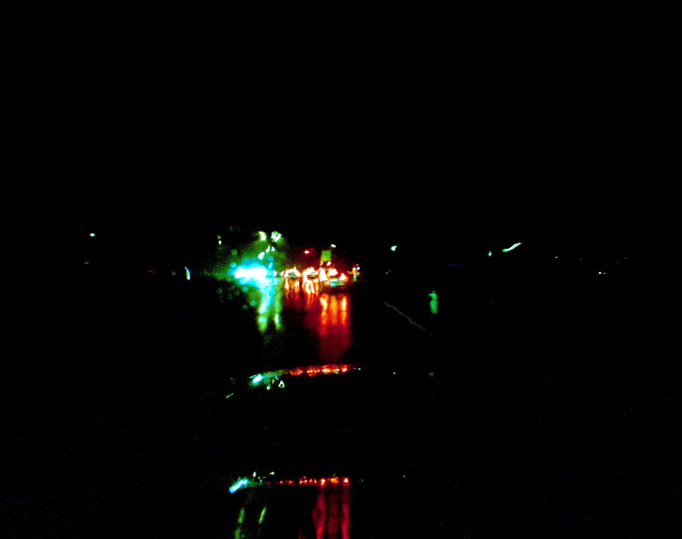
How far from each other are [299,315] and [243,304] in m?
4.14

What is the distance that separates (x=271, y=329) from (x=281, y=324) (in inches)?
21.5

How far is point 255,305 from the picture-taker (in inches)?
431

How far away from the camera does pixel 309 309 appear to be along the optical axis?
967cm

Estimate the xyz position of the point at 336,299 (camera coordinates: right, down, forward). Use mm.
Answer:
(-588, 2044, 16630)

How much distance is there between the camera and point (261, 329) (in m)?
6.46

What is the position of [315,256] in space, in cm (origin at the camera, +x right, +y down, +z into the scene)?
(-809, -297, 6765)

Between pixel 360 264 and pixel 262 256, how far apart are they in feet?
83.9

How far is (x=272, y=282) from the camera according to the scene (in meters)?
61.2

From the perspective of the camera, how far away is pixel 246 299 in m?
12.7

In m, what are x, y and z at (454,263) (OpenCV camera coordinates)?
(5.57, -0.23, 13.04)

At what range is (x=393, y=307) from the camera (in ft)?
32.2

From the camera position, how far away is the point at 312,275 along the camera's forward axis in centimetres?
4168

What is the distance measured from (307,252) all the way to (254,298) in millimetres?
53521

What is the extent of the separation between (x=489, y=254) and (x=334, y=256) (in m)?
59.0

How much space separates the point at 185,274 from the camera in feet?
196

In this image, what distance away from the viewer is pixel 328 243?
67822 millimetres
